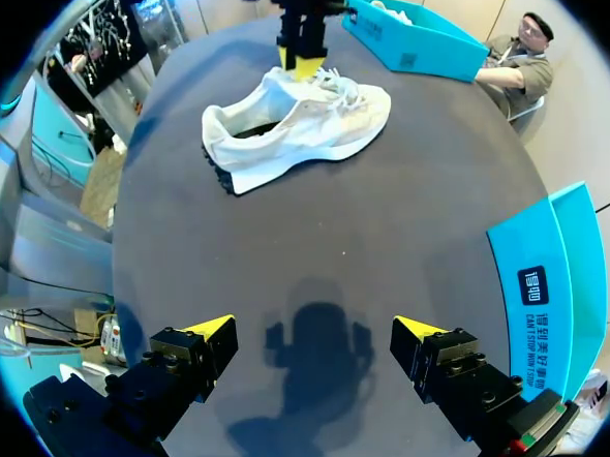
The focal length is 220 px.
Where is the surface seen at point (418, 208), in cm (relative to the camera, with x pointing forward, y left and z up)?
(28.1, -16.1, 3.1)

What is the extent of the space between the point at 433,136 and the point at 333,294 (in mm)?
325

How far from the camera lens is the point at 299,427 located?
0.648 ft

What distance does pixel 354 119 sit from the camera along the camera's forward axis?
26.1cm

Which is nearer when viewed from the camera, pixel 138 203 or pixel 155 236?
pixel 155 236

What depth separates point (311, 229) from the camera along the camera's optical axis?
0.916 ft

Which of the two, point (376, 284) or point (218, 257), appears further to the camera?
point (218, 257)

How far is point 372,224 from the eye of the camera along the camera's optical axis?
0.277m

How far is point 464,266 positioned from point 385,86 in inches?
15.00

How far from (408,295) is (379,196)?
0.139 m

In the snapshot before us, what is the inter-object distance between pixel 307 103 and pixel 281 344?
28.1 centimetres

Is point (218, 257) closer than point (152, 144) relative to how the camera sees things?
Yes

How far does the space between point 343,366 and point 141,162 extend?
508mm

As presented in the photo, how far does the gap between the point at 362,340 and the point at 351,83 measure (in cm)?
34.0

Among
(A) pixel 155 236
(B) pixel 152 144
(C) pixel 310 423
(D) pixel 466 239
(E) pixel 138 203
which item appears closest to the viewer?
(C) pixel 310 423

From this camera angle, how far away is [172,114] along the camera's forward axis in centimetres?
38.0

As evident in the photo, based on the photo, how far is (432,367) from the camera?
0.186 ft

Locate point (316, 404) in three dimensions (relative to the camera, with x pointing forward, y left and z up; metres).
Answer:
(0.209, -0.012, -0.222)

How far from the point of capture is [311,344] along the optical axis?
235 mm

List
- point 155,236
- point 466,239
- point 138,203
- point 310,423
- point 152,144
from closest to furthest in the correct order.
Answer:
point 310,423 → point 466,239 → point 155,236 → point 138,203 → point 152,144

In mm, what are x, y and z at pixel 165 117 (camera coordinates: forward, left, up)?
(380, 323, 261)

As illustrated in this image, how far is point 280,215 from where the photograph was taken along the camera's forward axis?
28.7 cm

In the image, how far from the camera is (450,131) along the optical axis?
1.069ft
